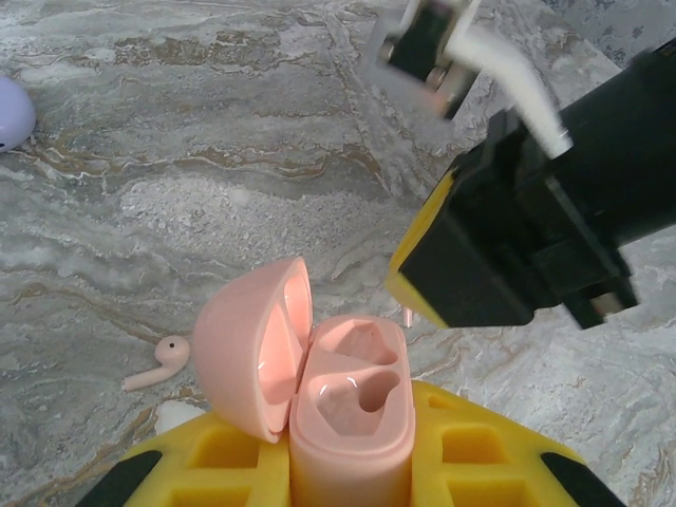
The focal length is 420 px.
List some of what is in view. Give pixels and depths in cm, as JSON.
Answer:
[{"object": "table", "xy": [211, 158], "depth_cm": 25.7}, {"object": "open charging case", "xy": [353, 370], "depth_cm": 7.5}]

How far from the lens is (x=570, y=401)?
0.255 meters

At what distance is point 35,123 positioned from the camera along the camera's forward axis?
0.225 m

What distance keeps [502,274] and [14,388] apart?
208 mm

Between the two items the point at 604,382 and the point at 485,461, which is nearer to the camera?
the point at 485,461

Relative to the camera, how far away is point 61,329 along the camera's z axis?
19.0 centimetres

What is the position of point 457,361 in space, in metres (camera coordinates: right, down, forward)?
(0.068, 0.064, 0.244)

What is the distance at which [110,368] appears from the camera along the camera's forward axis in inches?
7.44

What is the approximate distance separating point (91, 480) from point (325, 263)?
0.150 m

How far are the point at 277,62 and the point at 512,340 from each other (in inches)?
10.25

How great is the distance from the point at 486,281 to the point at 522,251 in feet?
0.057

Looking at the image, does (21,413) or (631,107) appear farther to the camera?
(21,413)

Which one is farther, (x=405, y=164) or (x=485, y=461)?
(x=405, y=164)

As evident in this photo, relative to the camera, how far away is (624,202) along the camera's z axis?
0.447 feet

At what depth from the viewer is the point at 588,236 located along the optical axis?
4.88 inches

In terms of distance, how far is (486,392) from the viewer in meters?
0.241

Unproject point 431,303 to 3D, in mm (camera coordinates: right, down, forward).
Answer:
(38, 21, 179)

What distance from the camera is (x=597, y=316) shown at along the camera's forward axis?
14.5cm
